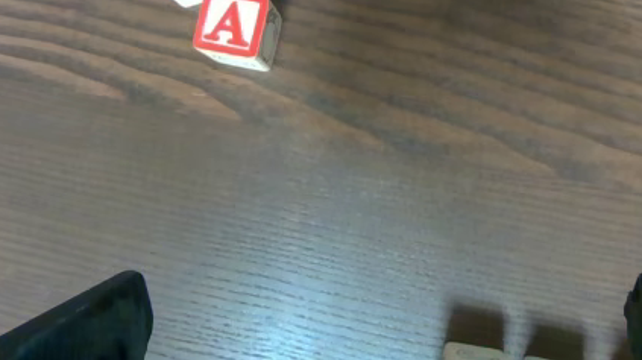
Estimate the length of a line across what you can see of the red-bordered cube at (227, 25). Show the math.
True size ≈ 3.6 cm
Endpoints: (199, 19), (277, 37)
Size in the image = √((277 - 199)² + (37 - 19)²) = 80 px
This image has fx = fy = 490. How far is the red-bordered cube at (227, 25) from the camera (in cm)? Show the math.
Depth = focal length × true size / size in the image = 490 × 3.6 / 80 = 22.1 cm
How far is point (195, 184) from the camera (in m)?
0.248
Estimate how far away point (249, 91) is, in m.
0.252
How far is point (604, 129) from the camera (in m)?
0.250
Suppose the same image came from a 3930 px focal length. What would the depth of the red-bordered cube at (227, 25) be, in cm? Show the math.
Depth = focal length × true size / size in the image = 3930 × 3.6 / 80 = 176.8 cm
